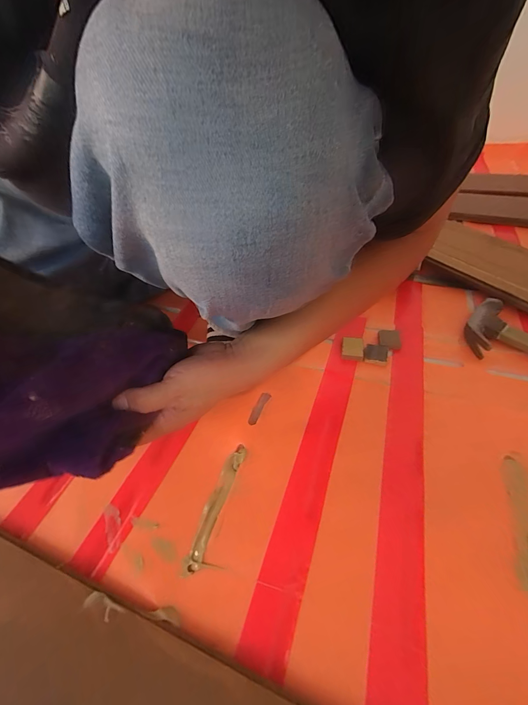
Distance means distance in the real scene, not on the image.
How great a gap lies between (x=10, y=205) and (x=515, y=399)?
72.8cm

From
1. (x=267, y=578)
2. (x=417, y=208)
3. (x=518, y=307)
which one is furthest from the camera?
(x=518, y=307)

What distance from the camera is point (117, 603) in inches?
10.70

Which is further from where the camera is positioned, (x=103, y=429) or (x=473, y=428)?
(x=473, y=428)

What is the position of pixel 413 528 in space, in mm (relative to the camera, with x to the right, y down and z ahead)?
(152, 178, 308)

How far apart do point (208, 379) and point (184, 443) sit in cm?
16.1

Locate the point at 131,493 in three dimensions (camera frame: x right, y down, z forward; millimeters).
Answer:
(-155, 165, 356)

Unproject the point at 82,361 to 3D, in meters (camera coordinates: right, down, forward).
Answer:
(-0.144, 0.007, 0.241)

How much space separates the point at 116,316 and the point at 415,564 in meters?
0.383

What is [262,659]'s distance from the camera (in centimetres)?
24.9

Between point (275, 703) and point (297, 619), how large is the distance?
5.5 centimetres

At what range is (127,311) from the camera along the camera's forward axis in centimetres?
32.2

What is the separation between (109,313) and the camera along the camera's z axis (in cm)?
31.8

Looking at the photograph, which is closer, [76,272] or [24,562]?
[24,562]

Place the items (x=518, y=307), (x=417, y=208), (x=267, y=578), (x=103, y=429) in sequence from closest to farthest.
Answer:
(x=417, y=208), (x=103, y=429), (x=267, y=578), (x=518, y=307)

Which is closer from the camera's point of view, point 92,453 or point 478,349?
point 92,453

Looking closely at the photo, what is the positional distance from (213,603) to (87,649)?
105mm

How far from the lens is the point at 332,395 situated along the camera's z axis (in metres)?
0.436

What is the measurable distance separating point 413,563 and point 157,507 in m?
0.269

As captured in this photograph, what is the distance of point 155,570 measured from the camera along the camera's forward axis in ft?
0.979

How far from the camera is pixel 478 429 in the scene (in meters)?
0.421

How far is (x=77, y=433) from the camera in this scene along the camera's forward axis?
0.247 meters

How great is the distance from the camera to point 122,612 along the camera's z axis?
266 mm
